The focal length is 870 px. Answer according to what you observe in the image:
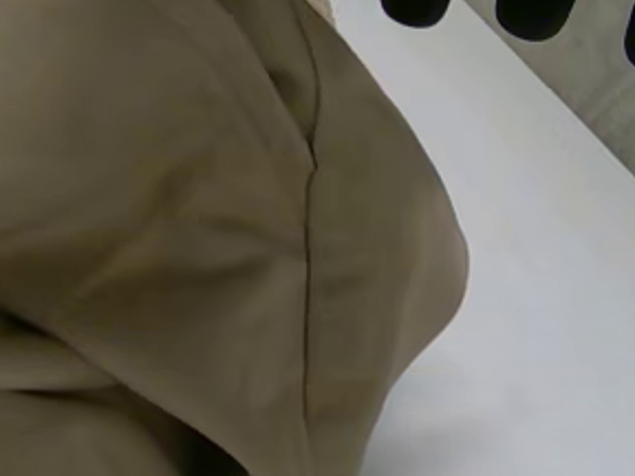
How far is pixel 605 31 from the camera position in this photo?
0.683 meters

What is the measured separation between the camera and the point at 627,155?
675mm

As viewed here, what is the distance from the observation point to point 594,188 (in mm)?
594

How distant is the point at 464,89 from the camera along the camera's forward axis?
59.4 cm

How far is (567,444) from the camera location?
325mm

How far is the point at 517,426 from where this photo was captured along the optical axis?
12.43 inches
